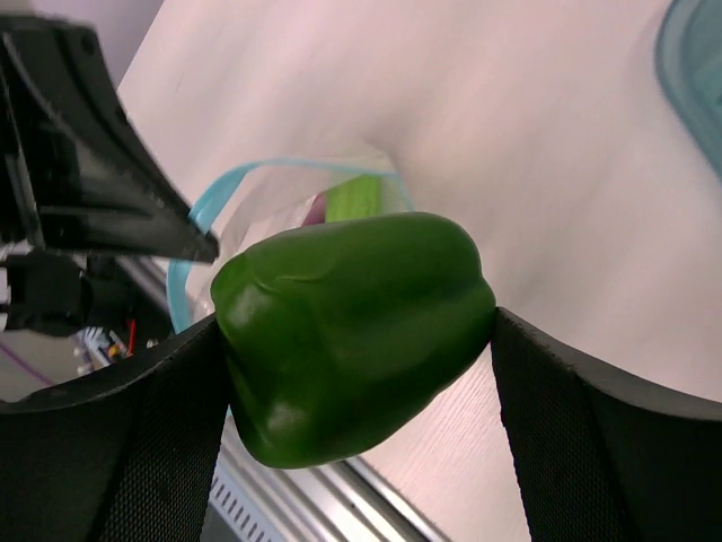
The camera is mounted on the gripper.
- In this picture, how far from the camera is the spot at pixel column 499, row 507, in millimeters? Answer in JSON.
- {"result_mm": 361}
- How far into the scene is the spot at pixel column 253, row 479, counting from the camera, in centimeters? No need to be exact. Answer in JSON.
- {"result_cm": 47}
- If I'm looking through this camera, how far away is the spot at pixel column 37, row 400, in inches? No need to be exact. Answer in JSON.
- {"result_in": 3}
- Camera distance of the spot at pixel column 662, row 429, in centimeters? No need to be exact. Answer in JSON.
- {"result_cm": 6}
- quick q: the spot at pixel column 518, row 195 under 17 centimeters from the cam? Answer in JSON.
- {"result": false}
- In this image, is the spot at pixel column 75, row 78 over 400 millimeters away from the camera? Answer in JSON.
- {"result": false}
